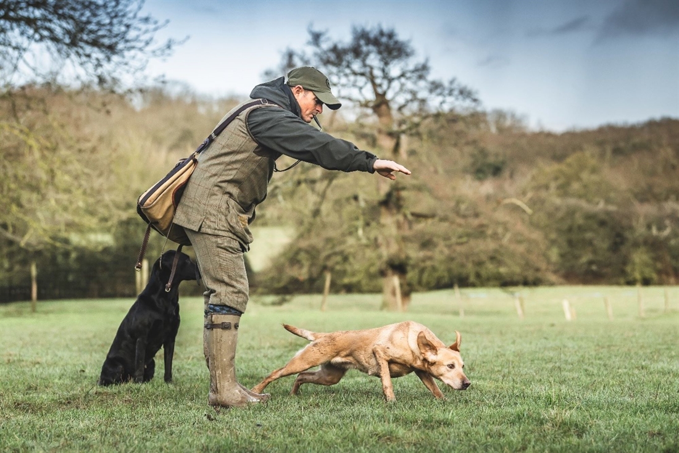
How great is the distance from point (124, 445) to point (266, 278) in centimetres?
2517

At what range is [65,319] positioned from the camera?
22.9 metres

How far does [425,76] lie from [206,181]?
20655 millimetres

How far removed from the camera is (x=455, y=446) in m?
3.57

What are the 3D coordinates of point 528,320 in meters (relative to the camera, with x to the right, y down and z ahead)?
(6.68, 3.34, 23.31)

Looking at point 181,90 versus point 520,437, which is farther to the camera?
point 181,90

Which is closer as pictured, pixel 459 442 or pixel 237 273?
pixel 459 442

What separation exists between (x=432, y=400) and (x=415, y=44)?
856 inches

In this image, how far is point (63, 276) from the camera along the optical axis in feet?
116

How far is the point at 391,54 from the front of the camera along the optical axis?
24797 millimetres

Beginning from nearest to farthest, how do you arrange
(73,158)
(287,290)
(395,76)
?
(73,158)
(395,76)
(287,290)

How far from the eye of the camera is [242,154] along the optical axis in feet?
16.5

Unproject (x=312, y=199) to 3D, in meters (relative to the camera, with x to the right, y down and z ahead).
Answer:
(-1.08, -1.11, 26.55)

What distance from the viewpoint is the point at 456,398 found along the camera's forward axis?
5273 mm

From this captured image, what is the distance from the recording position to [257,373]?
23.8 ft

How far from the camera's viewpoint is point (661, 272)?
45906 mm

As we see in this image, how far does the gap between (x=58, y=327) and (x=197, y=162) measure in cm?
1505

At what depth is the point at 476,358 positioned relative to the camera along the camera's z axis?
8602 millimetres

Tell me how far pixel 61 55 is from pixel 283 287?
16854 millimetres

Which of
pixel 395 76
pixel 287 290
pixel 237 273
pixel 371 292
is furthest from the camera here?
pixel 371 292

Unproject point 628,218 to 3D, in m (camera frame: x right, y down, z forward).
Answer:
(20.14, -0.54, 45.91)

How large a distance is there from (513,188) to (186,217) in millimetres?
40528

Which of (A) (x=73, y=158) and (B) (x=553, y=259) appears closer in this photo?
(A) (x=73, y=158)
